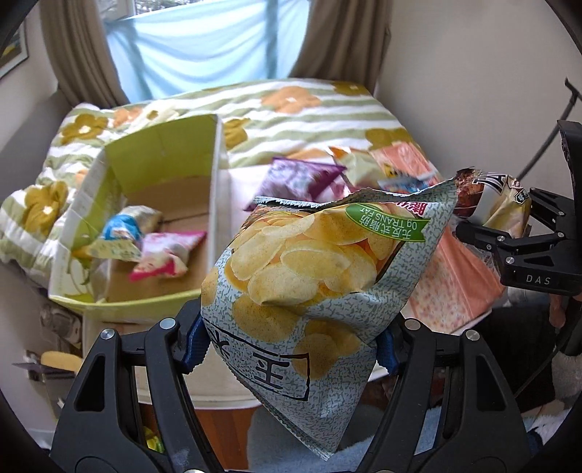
pixel column 420, row 90 observed depth (inches) ... 33.3
pixel column 254, row 77 camera distance (inches) ... 51.0
deeper object, pixel column 282, row 369 vs pixel column 132, row 256 ... pixel column 132, row 256
closest between pixel column 116, row 341 and pixel column 273, row 135 ... pixel column 116, row 341
depth reading for pixel column 313, row 229 (inches) ... 2.9
